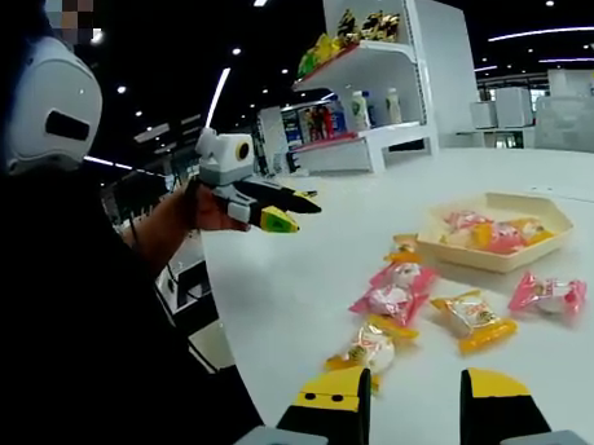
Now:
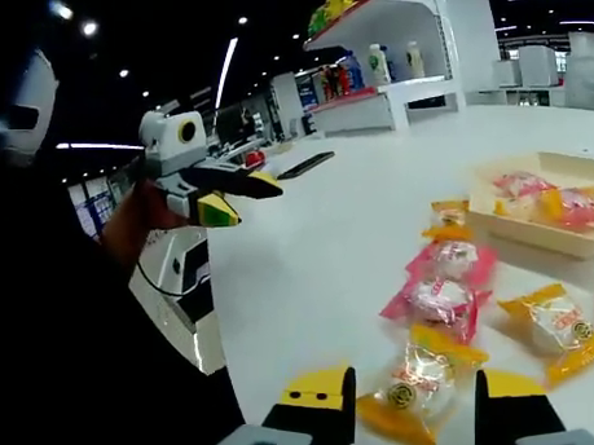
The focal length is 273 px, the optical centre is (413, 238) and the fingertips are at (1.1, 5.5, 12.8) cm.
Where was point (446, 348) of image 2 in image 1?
[389, 328]
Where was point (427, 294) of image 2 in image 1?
[380, 295]
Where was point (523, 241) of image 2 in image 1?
[458, 262]
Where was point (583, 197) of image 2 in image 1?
[510, 227]
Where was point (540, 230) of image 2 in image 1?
[466, 252]
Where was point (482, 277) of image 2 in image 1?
[421, 285]
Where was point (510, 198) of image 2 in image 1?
[452, 230]
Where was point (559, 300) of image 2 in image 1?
[471, 297]
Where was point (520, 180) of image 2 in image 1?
[463, 217]
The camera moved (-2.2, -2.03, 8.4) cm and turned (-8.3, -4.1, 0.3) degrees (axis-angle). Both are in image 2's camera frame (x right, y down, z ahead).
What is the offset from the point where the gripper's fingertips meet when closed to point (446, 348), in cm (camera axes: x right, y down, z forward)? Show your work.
Match in image 1: (389, 328)
Lens distortion: small
With the camera's turn undone = (389, 328) rotated by (8.3, 4.1, -0.3) degrees = (409, 286)
Disparity in y = 286 − 348 = -62 px
Pixels from centre = 286 − 238 = 48 px
Depth = (focal length × move down − pixels from centre × move ahead) ÷ disparity = (273 × (-2.03) − 48 × 8.4) ÷ (-62) = (-554.19 − 403.2) ÷ (-62) = -957.39 ÷ (-62) = 15.4 cm
Right of the camera ≈ 2.0 cm
Down from the camera ≈ 6.6 cm
Offset = (right, down, depth) − fingertips = (2.0, 6.6, 15.4) − (1.1, 5.5, 12.8) = (0.9, 1.1, 2.6) cm
Would closing now pinch that exact spot? no
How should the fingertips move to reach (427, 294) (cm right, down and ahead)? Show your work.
Match in image 1: (380, 295)
Lens distortion: small
With the camera's turn undone = (380, 295) rotated by (8.3, 4.1, -0.3) degrees = (400, 255)
Disparity in y = 255 − 294 = -39 px
Pixels from centre = 255 − 238 = 17 px
Depth = (focal length × move down − pixels from centre × move ahead) ÷ disparity = (273 × (-2.03) − 17 × 8.4) ÷ (-39) = (-554.19 − 142.8) ÷ (-39) = -696.99 ÷ (-39) = 17.9 cm
Right of the camera = (x − centre x) × depth ÷ focal length = (427 − 413) × 17.9 ÷ 273 = 0.9 cm
Down from the camera = (y − centre y) × depth ÷ focal length = (294 − 238) × 17.9 ÷ 273 = 3.7 cm
Offset = (right, down, depth) − fingertips = (0.9, 3.7, 17.9) − (1.1, 5.5, 12.8) = (-0.2, -1.8, 5.1) cm
Would closing now pinch that exact spot? no
